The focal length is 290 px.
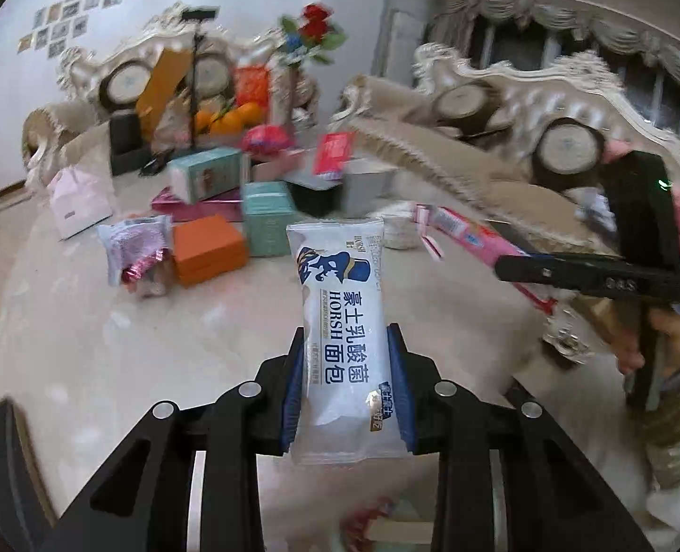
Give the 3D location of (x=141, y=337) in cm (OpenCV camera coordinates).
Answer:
(-15.4, 4.8, 18.3)

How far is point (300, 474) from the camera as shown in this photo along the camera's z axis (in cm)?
13.2

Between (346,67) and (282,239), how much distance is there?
9.813 feet

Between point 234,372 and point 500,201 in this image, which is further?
point 500,201

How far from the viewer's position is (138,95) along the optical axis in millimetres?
1130

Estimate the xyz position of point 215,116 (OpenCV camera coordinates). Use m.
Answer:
(-0.325, -0.410, 0.616)

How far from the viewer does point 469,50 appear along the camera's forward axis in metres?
2.340

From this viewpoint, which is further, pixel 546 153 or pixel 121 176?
pixel 546 153

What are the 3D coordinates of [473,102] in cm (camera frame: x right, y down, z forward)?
(69.0, -90.4, 119.3)

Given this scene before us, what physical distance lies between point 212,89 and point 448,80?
147.9 centimetres

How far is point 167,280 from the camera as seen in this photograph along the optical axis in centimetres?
23.1

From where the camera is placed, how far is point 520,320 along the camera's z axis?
0.257 m

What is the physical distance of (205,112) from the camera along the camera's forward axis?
1.995 feet

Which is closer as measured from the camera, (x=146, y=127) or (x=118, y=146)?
(x=118, y=146)

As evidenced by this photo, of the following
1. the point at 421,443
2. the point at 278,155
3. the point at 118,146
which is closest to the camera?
the point at 421,443

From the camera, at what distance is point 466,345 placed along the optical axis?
0.737 feet

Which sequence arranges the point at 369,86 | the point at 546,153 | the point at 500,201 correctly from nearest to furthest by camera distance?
the point at 500,201 < the point at 546,153 < the point at 369,86

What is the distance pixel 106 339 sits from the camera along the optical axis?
17.2 centimetres

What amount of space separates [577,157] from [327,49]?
105.9cm

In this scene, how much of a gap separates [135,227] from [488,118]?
153.9 centimetres

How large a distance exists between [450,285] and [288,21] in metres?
0.633

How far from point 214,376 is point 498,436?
0.171 metres

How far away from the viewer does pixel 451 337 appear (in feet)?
0.754
